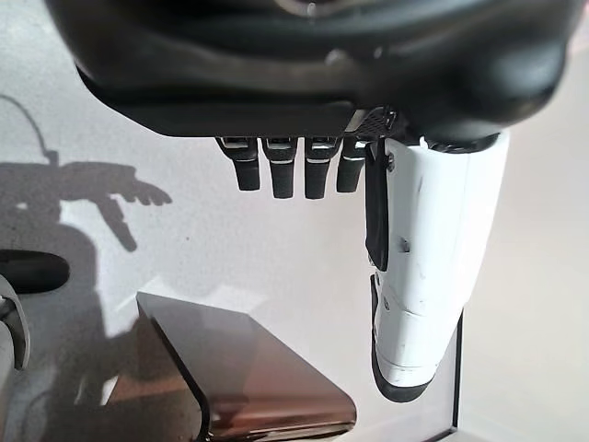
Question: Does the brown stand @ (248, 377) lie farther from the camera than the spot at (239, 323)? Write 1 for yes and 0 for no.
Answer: 0

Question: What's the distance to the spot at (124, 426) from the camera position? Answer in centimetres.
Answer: That's 55.9 centimetres.

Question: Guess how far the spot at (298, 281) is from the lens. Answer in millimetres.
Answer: The camera is 845 millimetres from the spot at (298, 281).

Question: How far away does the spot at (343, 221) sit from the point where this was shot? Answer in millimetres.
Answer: 971 millimetres or so.

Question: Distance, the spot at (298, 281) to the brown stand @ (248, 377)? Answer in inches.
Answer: I'd say 17.8 inches.

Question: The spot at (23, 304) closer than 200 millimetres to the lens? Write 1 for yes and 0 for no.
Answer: 0

